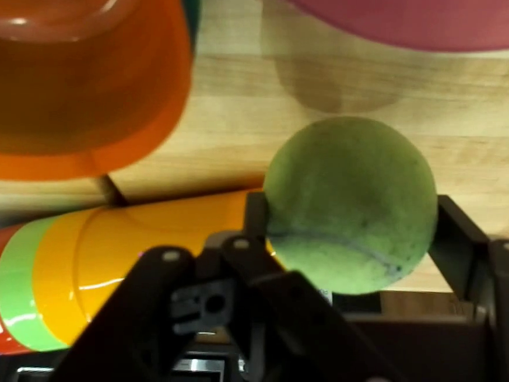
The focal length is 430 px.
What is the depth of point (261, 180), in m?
0.254
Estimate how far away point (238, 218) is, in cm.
22.9
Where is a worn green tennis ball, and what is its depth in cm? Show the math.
Position in the image: (351, 196)
Edges: (350, 117), (350, 293)
Apparent size = 293 - 117 = 176 px
True size: about 6.4 cm
Distance = focal length * true size / apparent size = 430 * 6.4 / 176 = 15.6 cm
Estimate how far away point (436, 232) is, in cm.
15.3
